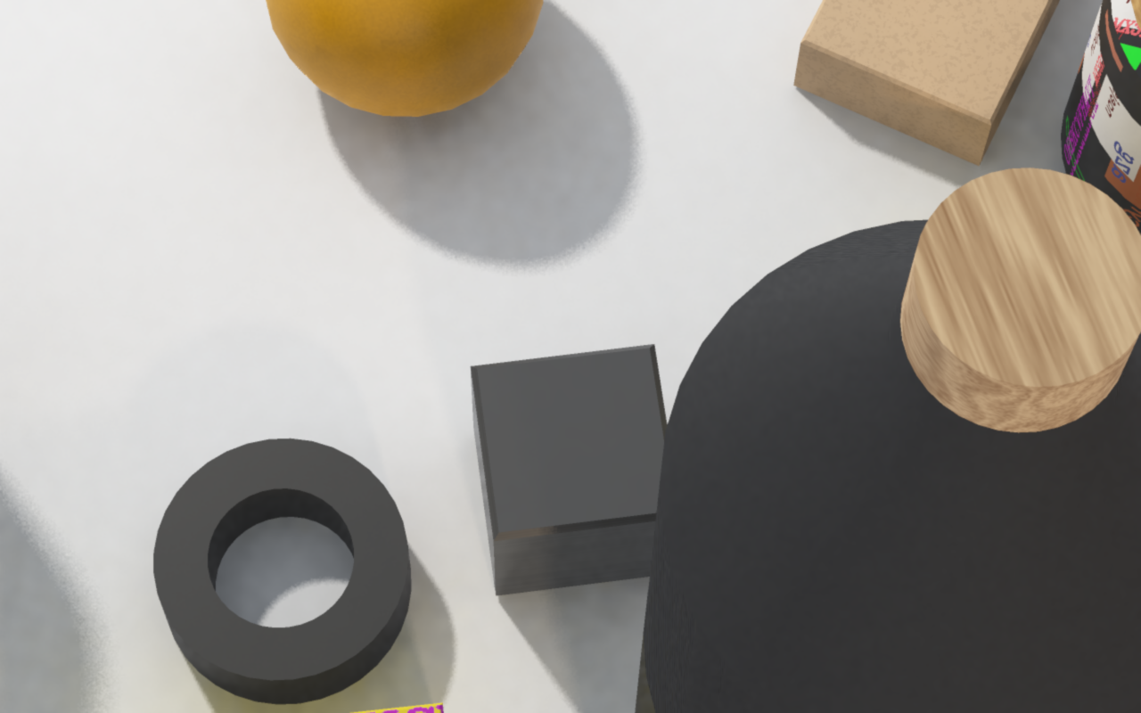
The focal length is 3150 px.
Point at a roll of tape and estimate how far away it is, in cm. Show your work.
Position in the image: (255, 499)
Endpoints: (257, 441), (309, 701)
Size in pixels = sqrt((309 - 257)^2 + (701 - 441)^2) = 265 px
Real size ≈ 5.8 cm
Depth = focal length * real size / size in pixels = 3150 * 5.8 / 265 = 68.9 cm
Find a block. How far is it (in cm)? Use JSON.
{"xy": [570, 466], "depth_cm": 67.2}
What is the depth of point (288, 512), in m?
0.708
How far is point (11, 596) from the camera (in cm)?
70.2
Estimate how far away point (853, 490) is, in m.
0.427
